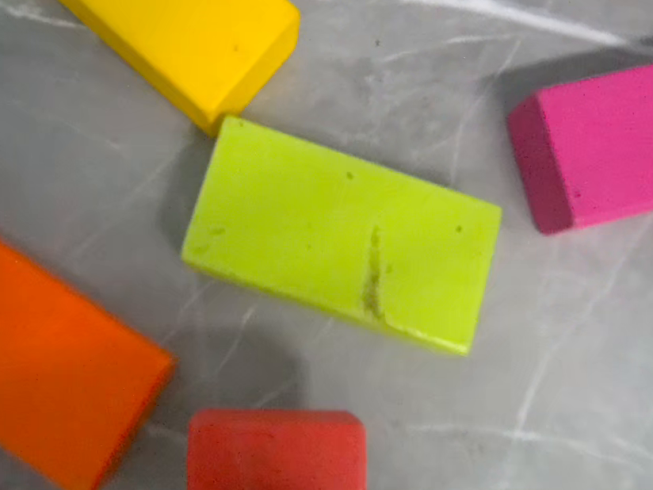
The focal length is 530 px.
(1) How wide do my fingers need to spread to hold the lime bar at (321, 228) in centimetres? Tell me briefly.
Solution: Around 3.1 centimetres across.
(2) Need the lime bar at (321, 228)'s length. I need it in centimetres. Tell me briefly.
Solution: About 6.1 centimetres.
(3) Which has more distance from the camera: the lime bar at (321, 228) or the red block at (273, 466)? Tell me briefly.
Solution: Probably the lime bar.
